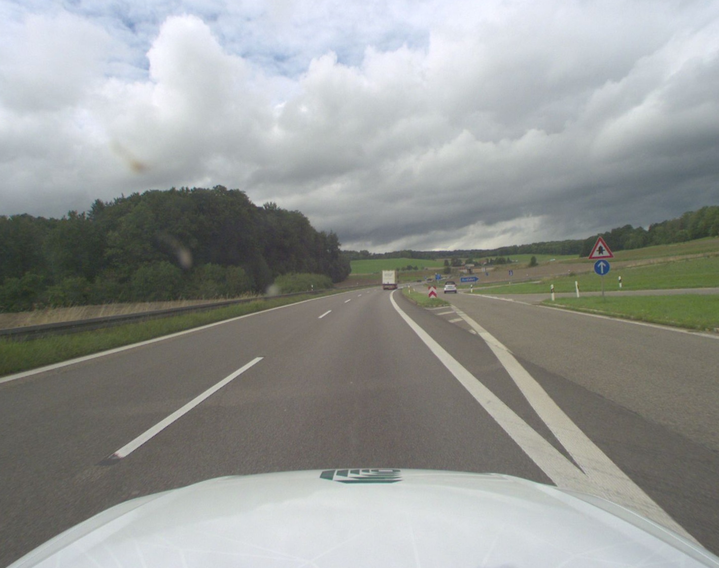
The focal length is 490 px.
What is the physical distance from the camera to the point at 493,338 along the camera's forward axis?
13.0 m

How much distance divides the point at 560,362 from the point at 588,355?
118cm

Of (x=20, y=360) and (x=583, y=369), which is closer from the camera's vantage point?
(x=583, y=369)

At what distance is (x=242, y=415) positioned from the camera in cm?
582

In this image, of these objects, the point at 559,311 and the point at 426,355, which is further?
the point at 559,311

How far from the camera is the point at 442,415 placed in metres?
5.65

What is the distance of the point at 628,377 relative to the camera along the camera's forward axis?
7.53 m

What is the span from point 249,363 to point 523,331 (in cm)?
858

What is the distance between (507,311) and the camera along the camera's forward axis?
22894 millimetres

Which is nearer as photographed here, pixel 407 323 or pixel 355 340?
pixel 355 340

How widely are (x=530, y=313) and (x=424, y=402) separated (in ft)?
53.9

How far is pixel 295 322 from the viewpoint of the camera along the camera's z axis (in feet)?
64.7

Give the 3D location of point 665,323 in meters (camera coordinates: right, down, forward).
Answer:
(9.37, 1.18, 15.22)

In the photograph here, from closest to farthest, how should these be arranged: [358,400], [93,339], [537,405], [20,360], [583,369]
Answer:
[537,405] → [358,400] → [583,369] → [20,360] → [93,339]

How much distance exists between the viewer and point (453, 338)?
43.5 feet

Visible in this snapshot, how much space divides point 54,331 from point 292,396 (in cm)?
731

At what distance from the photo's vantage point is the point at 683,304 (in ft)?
59.4

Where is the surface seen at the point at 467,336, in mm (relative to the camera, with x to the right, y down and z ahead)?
(2954, 1432, 13621)

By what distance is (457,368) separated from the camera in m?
8.68

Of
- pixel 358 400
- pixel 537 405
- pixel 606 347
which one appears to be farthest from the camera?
pixel 606 347

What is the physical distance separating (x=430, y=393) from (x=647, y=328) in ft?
33.4

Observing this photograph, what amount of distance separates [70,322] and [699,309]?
18081mm

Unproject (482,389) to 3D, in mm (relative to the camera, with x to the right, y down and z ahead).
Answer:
(1735, 1468, 7005)
